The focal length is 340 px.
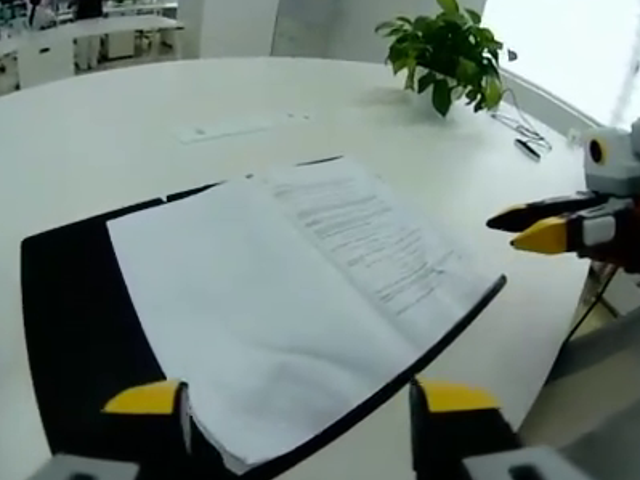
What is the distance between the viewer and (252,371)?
23.8cm

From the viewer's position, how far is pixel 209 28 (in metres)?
2.298

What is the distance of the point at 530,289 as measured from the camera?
1.258 feet

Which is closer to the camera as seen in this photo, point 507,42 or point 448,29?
point 448,29

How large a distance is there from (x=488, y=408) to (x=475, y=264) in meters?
0.325

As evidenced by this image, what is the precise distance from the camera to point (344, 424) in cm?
22.2

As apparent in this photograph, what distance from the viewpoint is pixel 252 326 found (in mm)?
268

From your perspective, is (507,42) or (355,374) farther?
(507,42)

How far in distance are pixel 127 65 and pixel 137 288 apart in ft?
14.967

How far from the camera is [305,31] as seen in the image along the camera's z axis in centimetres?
301.8

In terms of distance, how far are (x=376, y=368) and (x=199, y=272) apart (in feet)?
0.589

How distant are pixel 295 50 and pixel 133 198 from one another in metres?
3.482

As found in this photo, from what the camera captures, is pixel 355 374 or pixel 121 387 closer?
pixel 121 387

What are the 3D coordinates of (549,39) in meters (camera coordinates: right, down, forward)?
(1.649, -1.379, 1.651)

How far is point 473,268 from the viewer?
0.370 meters

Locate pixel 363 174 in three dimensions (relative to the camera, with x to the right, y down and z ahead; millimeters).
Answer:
(66, -99, 501)

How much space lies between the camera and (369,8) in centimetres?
247.5

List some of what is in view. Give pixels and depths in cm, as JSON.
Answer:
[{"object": "potted plant", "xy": [448, 50], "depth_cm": 77.3}]
